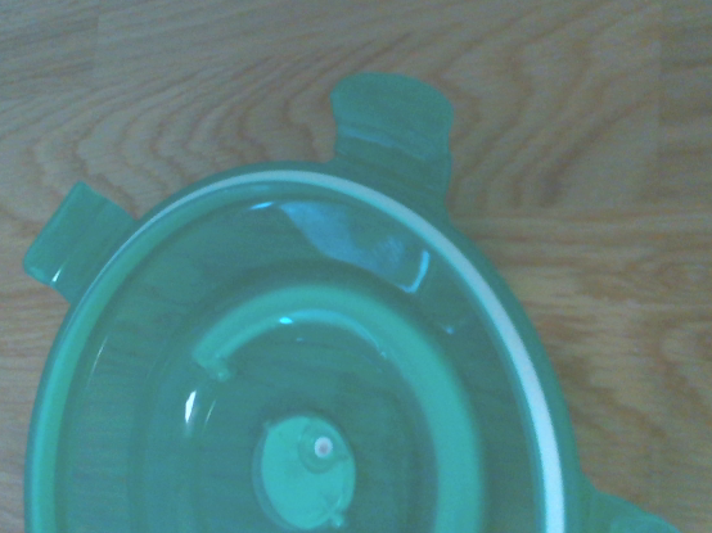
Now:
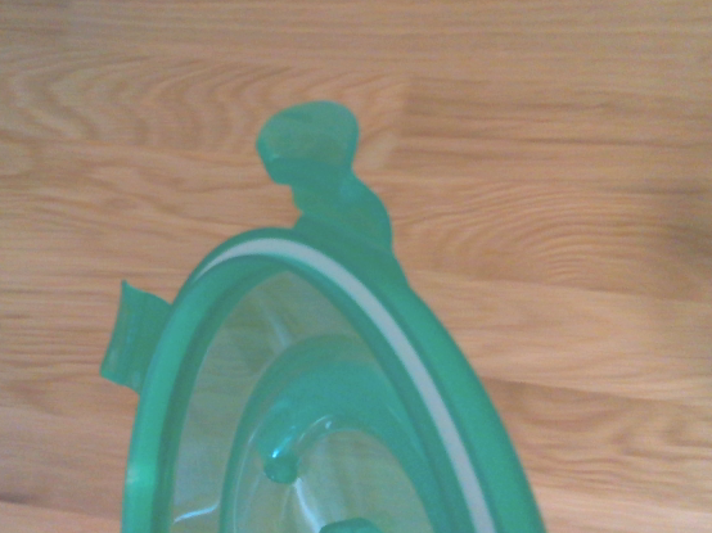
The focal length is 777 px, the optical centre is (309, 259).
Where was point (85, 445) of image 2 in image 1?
out of view
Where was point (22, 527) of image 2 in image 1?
out of view
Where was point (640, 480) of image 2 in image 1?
out of view
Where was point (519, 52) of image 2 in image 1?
out of view
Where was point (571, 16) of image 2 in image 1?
out of view
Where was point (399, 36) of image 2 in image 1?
out of view
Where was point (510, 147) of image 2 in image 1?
out of view
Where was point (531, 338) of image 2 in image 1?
out of view
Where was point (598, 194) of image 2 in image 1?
out of view
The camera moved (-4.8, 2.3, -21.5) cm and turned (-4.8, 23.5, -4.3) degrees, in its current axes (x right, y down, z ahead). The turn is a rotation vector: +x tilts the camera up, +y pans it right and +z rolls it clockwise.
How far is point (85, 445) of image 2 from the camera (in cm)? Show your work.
Match in image 1: out of view, so can't triangulate
Depth by eye ~ 43.5 cm
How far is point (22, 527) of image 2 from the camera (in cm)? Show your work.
Match in image 1: out of view, so can't triangulate
Depth by eye ~ 43.9 cm
